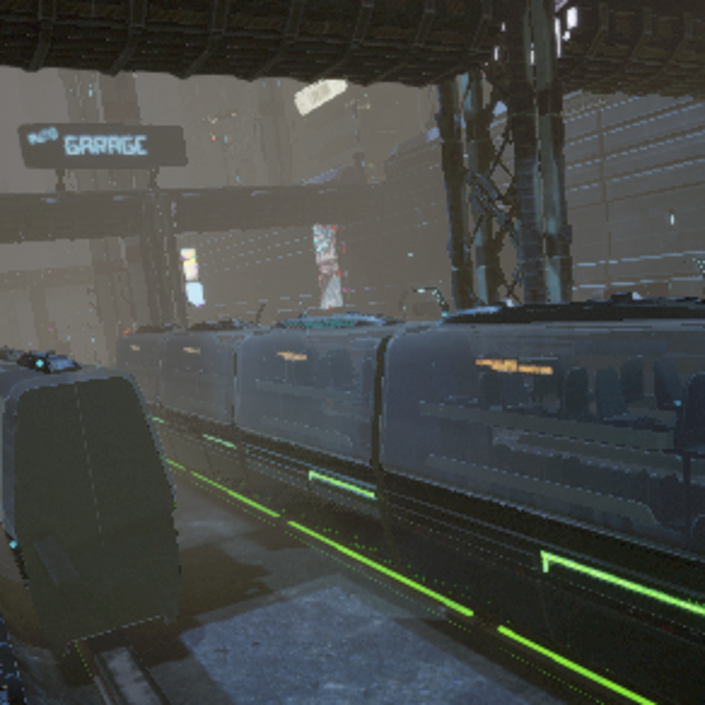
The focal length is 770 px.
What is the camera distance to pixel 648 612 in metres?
9.68

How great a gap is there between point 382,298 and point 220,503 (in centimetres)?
2412

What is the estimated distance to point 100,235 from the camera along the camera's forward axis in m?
42.4

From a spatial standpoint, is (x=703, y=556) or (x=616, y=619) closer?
(x=703, y=556)

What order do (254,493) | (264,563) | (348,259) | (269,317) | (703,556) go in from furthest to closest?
1. (269,317)
2. (348,259)
3. (254,493)
4. (264,563)
5. (703,556)

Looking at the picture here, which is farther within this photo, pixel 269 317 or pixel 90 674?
pixel 269 317

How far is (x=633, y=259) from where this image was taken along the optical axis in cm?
3120

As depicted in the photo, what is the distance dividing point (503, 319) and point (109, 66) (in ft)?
27.6

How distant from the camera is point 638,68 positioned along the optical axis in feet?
61.5

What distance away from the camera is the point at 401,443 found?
50.9 feet

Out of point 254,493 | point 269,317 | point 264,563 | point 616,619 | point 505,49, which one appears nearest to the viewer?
point 616,619

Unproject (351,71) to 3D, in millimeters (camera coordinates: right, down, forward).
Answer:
(-5, -5630, 16503)

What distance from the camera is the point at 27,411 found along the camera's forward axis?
13.4 metres

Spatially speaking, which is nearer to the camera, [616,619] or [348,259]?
[616,619]

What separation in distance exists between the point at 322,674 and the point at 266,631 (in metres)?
2.52

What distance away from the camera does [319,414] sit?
73.8 feet

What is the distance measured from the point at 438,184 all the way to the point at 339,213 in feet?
25.8

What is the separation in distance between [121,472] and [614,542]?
28.8 feet

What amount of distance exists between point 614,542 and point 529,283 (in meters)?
7.92

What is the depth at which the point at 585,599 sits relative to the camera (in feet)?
35.1

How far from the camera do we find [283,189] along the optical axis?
4679cm

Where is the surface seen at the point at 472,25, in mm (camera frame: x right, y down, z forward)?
(2361, -6288, 15836)

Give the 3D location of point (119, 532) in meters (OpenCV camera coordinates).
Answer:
(-4.31, 3.40, 14.14)
